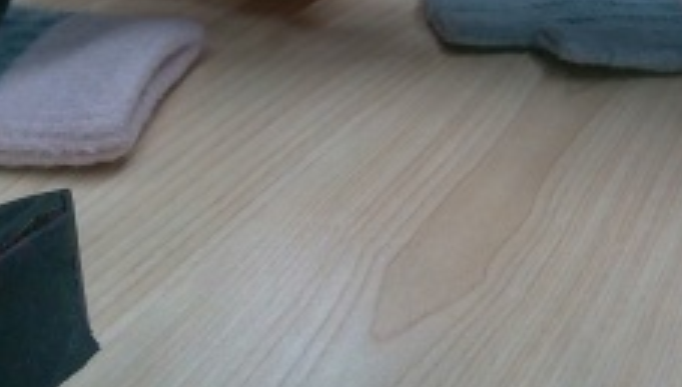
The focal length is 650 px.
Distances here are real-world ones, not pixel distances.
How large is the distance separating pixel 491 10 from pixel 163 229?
16.0cm

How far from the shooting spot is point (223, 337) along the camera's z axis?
0.153m

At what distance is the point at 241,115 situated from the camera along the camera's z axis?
0.223 metres

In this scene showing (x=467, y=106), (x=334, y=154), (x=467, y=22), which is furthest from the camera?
(x=467, y=22)

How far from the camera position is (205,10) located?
11.10 inches

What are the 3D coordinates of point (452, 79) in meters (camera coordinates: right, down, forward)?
(0.041, -0.042, 0.239)

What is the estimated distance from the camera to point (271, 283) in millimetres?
166

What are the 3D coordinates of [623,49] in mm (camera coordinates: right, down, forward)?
(103, -53, 237)

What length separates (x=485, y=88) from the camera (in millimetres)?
235

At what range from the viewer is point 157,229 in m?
0.181

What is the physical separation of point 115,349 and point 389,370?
0.063 m

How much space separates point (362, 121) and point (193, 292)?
0.284 feet

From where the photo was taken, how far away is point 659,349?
0.496 feet

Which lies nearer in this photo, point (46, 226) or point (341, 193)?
point (46, 226)

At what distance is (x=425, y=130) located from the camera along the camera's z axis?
0.708ft

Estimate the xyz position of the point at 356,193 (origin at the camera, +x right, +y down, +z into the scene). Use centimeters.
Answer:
(0.4, 0.0, 19.2)

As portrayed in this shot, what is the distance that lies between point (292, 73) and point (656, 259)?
0.138m

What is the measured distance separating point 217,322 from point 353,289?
34mm

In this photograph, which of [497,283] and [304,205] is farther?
[304,205]

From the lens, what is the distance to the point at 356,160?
204 mm

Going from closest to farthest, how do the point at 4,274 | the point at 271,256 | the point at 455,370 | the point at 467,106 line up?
1. the point at 4,274
2. the point at 455,370
3. the point at 271,256
4. the point at 467,106

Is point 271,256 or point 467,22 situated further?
point 467,22

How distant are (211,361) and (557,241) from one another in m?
0.096
